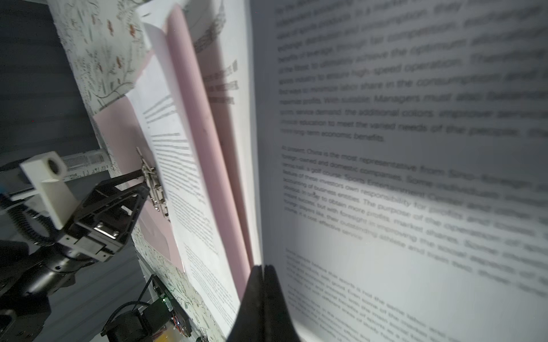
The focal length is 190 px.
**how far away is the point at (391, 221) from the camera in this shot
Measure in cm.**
9.7

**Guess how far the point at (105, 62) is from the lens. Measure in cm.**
31.4

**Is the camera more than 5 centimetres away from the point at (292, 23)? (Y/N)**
Y

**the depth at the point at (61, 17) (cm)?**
41.6

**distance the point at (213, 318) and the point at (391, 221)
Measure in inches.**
14.4

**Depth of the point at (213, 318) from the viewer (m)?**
0.340

